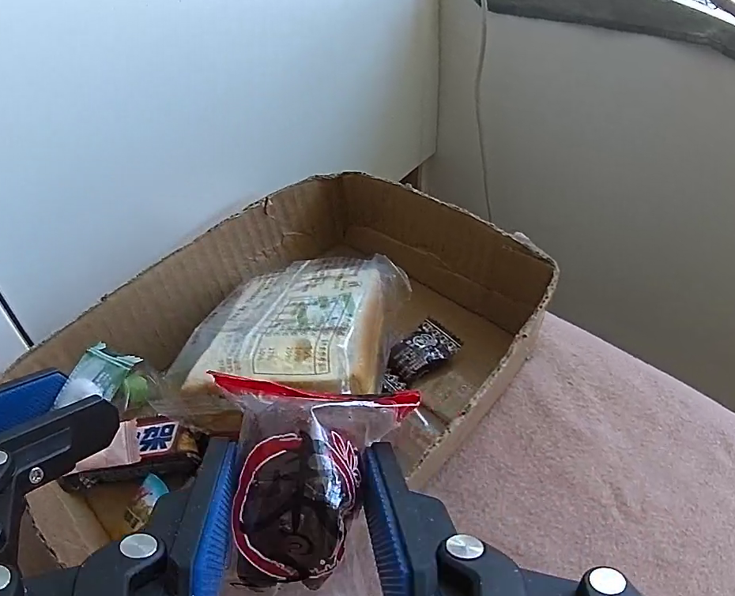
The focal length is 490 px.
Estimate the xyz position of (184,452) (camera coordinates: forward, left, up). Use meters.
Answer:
(0.198, 0.080, -0.069)

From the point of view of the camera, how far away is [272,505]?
3.87 inches

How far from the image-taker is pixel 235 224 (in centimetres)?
27.2

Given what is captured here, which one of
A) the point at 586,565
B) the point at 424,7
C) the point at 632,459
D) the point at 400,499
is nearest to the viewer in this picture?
the point at 400,499

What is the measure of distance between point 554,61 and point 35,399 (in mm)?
621

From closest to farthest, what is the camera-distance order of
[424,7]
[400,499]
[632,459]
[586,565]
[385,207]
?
[400,499]
[586,565]
[632,459]
[385,207]
[424,7]

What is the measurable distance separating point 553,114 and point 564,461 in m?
0.487

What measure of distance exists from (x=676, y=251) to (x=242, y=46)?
566mm

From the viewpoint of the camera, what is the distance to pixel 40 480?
0.101m

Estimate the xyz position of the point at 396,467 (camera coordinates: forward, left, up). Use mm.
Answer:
(102, -7, -37)

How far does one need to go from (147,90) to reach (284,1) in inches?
6.10

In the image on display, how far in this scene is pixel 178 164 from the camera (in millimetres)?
342

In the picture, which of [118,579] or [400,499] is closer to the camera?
[118,579]

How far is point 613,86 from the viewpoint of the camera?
0.499 meters

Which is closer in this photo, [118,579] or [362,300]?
[118,579]

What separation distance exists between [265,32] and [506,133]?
0.376m

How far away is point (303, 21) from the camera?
15.36 inches

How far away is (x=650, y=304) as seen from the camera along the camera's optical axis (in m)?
0.614

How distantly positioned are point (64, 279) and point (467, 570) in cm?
31.9

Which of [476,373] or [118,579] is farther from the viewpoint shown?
[476,373]

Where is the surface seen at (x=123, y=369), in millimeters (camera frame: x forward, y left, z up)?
(145, 80, -23)

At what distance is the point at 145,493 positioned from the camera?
183mm

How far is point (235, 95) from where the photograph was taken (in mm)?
362
